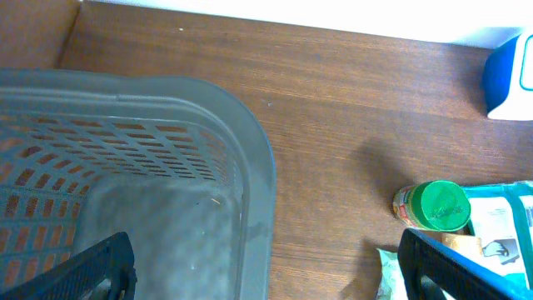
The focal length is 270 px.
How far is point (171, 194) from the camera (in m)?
0.408
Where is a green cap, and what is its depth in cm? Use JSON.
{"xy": [439, 200], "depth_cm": 35.4}
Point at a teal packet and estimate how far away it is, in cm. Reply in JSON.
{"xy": [500, 223], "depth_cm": 41.1}
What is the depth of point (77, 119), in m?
0.205
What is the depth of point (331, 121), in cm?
47.2
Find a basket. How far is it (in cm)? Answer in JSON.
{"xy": [137, 157], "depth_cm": 31.0}
